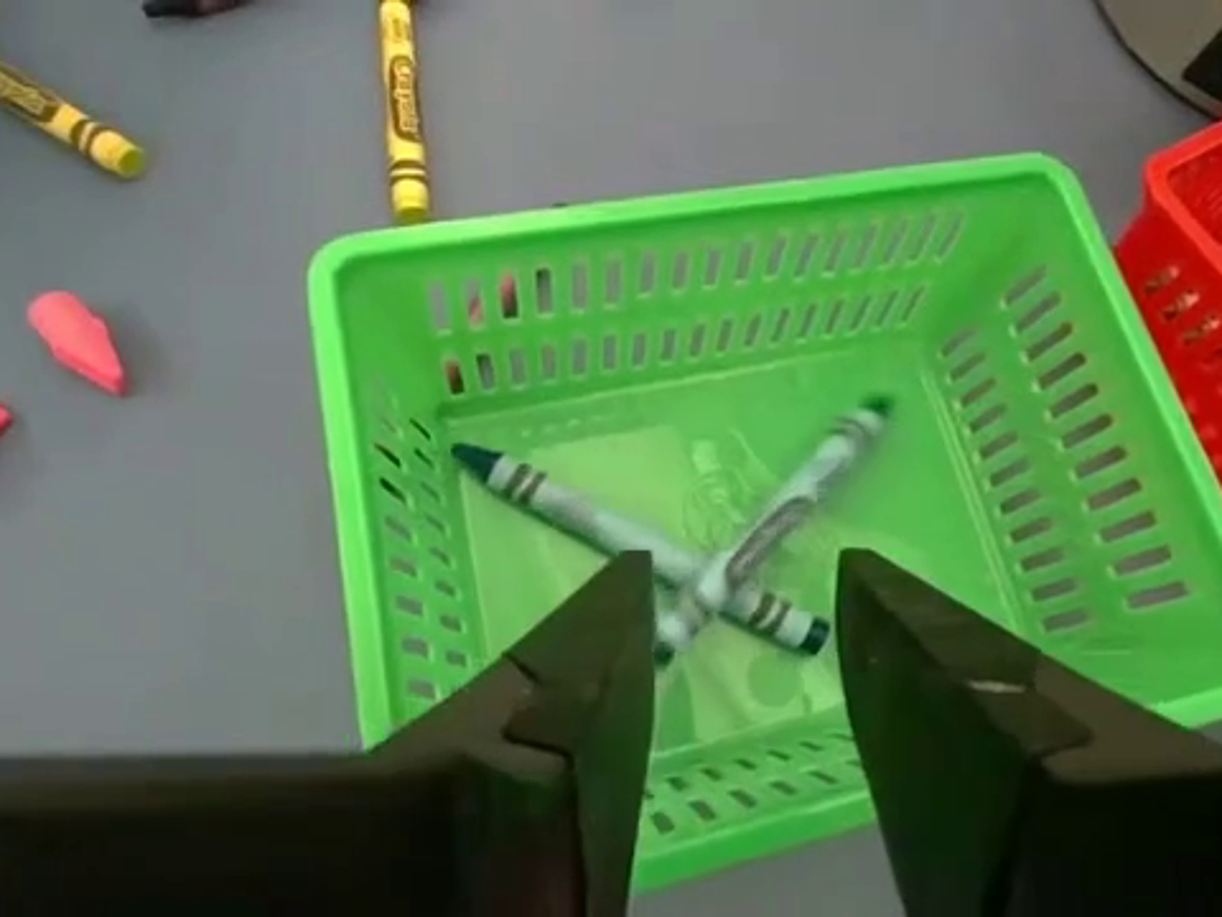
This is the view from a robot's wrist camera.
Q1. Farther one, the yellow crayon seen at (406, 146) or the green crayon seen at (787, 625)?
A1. The yellow crayon.

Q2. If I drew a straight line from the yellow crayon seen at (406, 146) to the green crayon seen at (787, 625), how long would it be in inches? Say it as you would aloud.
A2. Six inches.

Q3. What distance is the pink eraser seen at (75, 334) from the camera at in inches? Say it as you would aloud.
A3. Seven inches.

